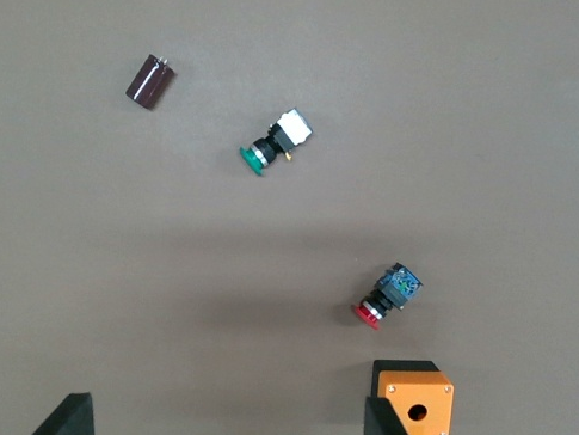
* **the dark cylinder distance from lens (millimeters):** 493
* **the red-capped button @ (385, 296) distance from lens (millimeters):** 544
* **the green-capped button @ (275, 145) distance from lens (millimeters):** 507
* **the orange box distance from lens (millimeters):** 527
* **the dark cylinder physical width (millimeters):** 31
